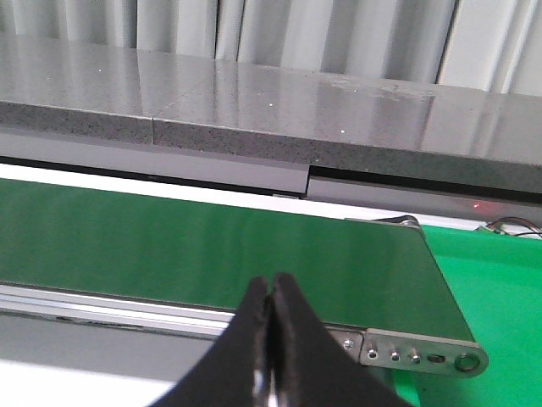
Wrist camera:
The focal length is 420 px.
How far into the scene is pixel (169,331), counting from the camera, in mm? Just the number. 289
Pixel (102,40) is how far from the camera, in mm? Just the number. 1142
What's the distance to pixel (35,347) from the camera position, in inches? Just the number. 12.7
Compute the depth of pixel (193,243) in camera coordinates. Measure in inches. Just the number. 13.7
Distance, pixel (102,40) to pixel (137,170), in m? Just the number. 0.711
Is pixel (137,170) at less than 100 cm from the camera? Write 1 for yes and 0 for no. 1
